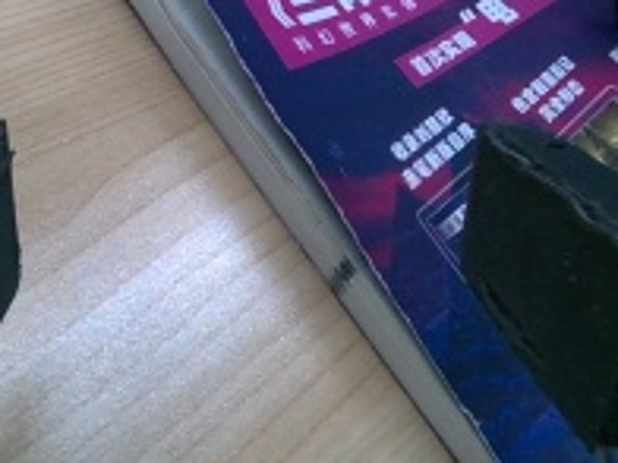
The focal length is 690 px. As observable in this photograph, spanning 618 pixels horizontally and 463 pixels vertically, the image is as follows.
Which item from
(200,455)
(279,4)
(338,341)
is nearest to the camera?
(200,455)

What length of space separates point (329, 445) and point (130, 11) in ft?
0.404

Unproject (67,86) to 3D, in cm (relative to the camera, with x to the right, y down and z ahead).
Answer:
(-6.1, -3.6, 16.3)

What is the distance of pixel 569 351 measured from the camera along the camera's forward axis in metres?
0.088

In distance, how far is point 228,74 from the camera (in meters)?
0.158

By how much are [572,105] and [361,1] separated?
64mm

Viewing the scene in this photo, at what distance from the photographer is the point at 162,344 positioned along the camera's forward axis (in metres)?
0.139

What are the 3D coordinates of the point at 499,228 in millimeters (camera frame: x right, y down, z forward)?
(26, -1, 99)

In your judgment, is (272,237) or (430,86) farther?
(430,86)

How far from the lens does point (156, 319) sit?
0.141 m

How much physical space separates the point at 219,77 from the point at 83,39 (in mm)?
44

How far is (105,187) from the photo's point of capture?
0.153 meters

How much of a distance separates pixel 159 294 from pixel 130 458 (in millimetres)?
33

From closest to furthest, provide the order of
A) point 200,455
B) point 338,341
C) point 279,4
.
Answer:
point 200,455 < point 338,341 < point 279,4

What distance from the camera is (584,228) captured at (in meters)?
0.084

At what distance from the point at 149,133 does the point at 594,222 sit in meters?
0.110

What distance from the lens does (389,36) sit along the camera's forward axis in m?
0.190

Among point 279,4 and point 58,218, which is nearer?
point 58,218

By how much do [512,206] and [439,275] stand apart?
0.184 ft

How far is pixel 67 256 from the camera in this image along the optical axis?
14.1 cm

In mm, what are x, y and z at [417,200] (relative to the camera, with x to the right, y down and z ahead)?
(24, -7, 160)

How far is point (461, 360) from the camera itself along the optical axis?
0.143m

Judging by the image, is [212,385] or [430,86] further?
[430,86]
